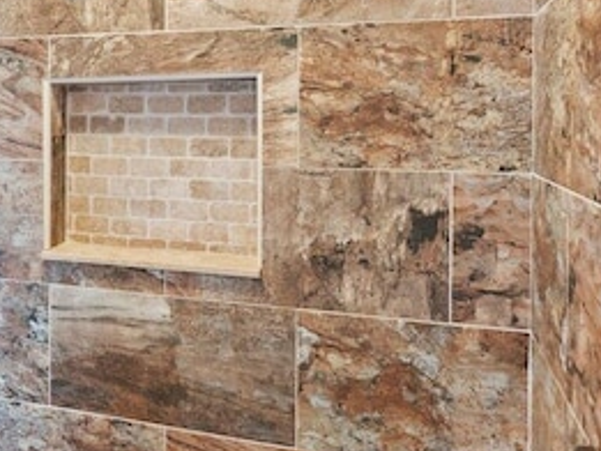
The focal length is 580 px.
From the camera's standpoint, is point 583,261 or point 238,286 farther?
point 238,286

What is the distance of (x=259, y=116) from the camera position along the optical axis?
1.38m

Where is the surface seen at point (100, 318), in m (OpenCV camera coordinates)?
(-0.53, 0.24, 1.52)

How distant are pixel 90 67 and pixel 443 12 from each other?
862 millimetres

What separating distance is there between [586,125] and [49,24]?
1.23 m

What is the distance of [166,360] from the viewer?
5.00 feet

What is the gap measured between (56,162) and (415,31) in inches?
38.8

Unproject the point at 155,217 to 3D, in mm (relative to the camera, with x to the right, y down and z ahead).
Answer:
(-406, -27, 1574)

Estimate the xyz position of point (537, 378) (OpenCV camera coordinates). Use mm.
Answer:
(444, 282, 1342)

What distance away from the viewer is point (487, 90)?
4.38 feet

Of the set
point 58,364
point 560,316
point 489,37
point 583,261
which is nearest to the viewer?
point 583,261

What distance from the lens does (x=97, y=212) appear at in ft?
5.23

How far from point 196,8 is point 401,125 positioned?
56cm

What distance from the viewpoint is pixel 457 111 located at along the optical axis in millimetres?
1346

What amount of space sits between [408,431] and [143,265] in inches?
27.9

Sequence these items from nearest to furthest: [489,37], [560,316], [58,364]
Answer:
[560,316], [489,37], [58,364]

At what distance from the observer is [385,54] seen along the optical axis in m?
1.33

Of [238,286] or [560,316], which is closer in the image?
[560,316]

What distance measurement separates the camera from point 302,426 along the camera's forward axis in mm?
1500

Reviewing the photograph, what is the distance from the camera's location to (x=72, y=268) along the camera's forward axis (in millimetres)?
1506

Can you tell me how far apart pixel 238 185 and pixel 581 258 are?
0.82m

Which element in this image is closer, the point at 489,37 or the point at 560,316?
the point at 560,316

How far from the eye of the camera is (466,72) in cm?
133
